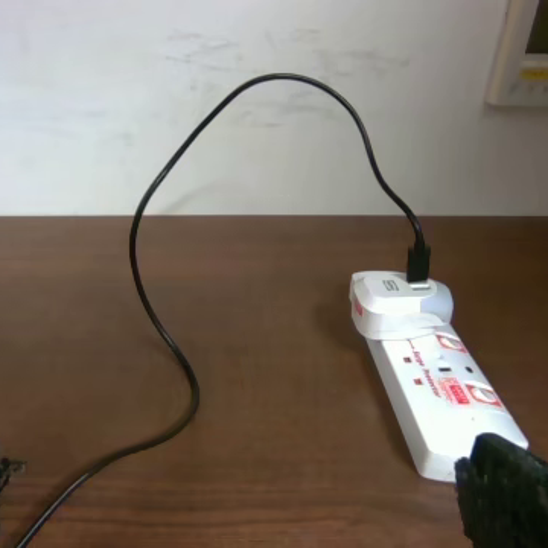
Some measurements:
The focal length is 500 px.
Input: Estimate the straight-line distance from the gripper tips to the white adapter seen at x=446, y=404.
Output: 24.6 cm.
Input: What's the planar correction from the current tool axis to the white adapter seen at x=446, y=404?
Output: Right: 12.8 cm; down: 12.6 cm.
